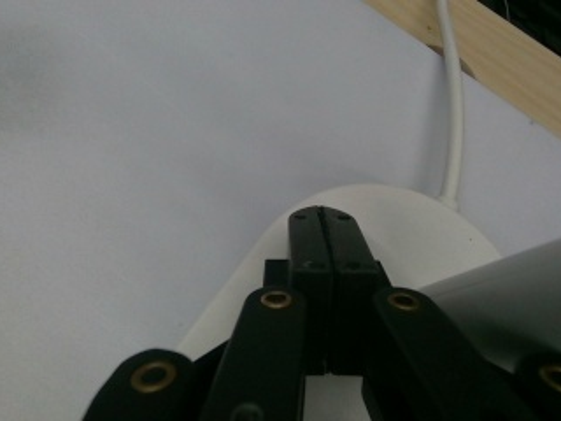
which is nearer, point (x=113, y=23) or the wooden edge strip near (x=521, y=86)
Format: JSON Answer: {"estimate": "point (x=113, y=23)"}
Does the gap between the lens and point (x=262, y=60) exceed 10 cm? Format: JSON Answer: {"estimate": true}
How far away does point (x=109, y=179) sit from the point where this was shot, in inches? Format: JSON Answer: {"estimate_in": 5.5}
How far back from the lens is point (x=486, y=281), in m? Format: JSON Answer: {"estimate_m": 0.062}
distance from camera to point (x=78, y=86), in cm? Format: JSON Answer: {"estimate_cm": 15.2}
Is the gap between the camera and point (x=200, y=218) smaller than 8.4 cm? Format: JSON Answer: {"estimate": false}
